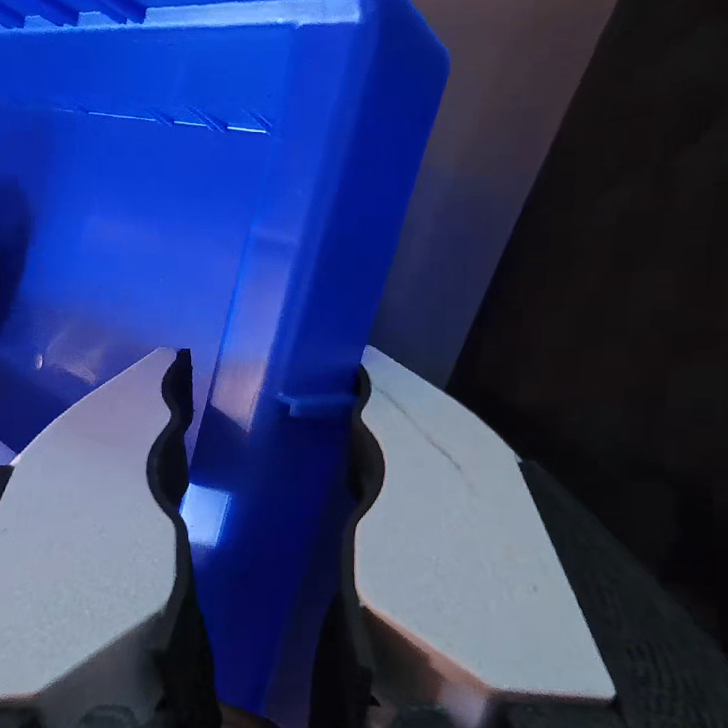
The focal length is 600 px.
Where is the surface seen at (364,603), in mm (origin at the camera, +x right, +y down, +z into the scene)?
(-1, 29, 71)

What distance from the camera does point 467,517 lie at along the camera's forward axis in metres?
0.085

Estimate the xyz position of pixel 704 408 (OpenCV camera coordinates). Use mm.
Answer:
(49, 8, 101)

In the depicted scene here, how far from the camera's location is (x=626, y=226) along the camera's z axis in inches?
4.27

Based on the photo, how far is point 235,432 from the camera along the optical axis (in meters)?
0.104

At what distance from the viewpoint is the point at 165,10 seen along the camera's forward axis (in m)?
0.118

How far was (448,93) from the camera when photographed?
0.145m

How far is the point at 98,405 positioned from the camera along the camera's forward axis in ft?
0.325

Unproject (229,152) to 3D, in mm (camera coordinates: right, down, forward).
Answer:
(-38, -56, 162)

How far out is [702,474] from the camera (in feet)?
0.329

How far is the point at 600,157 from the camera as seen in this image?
11.2 centimetres

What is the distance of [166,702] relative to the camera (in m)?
0.070
